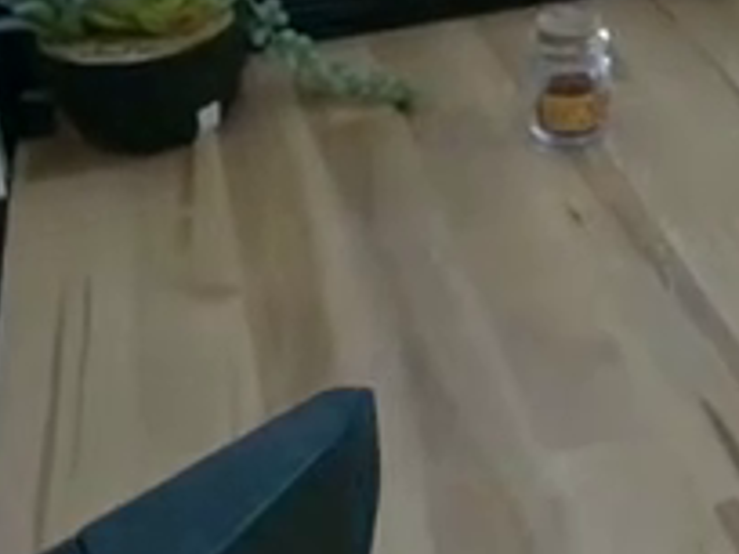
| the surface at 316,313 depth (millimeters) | 489 |
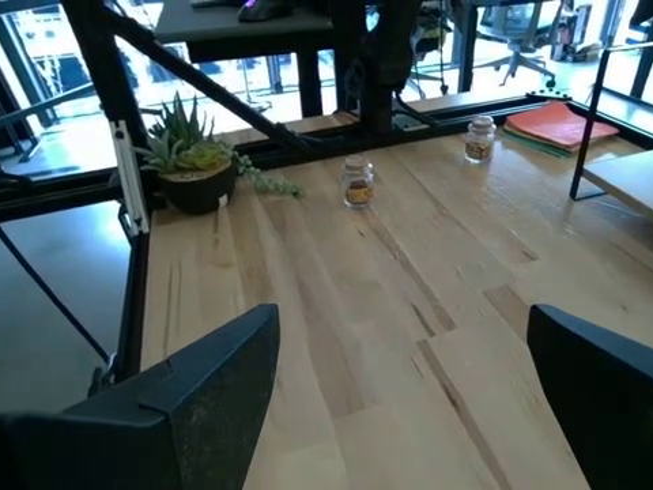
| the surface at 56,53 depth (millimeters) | 3031 |
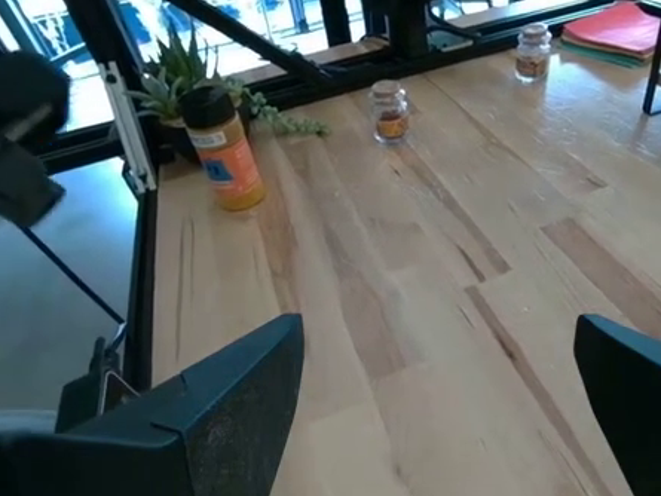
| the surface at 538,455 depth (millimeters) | 251 |
